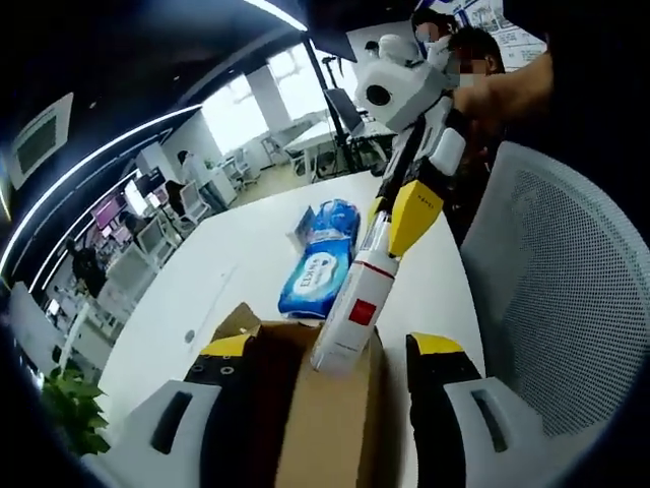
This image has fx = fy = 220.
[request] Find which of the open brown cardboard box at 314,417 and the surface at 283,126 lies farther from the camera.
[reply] surface at 283,126
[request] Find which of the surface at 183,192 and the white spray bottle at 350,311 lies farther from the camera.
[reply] surface at 183,192
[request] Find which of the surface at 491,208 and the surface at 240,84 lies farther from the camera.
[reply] surface at 240,84
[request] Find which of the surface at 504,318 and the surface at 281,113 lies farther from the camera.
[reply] surface at 281,113
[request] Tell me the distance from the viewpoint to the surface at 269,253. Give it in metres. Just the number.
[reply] 0.569
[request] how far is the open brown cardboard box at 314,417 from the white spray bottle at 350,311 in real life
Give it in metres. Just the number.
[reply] 0.216
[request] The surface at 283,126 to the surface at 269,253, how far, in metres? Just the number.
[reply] 4.765
